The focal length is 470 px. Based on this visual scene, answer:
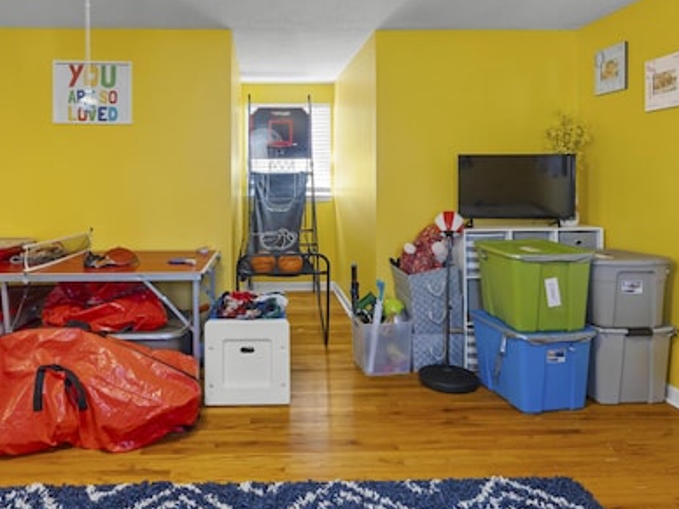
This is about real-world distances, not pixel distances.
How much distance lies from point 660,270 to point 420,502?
1905 millimetres

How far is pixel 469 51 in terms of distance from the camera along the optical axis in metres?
3.48

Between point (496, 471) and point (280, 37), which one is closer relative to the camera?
point (496, 471)

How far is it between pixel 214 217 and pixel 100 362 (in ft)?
4.72

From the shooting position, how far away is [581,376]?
9.49 feet

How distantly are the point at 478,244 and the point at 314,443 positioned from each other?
1573 mm

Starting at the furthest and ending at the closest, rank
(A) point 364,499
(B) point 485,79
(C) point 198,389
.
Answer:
(B) point 485,79
(C) point 198,389
(A) point 364,499

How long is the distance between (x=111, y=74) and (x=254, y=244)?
1846 millimetres

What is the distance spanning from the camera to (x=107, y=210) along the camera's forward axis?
3.15 metres

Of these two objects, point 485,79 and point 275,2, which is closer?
point 275,2

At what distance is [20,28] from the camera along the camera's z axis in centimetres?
285

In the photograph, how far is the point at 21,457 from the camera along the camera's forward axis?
2.04 metres

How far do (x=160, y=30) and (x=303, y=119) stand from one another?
199 centimetres

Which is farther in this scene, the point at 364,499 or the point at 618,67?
the point at 618,67

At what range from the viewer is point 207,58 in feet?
10.3

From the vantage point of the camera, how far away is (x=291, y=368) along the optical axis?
10.7ft

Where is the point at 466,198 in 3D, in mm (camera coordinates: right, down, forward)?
(829, -400, 3358)

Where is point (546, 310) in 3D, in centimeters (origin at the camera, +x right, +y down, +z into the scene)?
(109, 28, 281)

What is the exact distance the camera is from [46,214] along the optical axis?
3052 mm

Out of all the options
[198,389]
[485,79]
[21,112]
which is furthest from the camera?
[485,79]

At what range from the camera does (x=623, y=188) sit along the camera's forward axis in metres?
3.28

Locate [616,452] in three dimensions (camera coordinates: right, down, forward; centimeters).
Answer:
(123, 88, 249)

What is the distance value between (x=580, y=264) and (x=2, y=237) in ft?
12.1
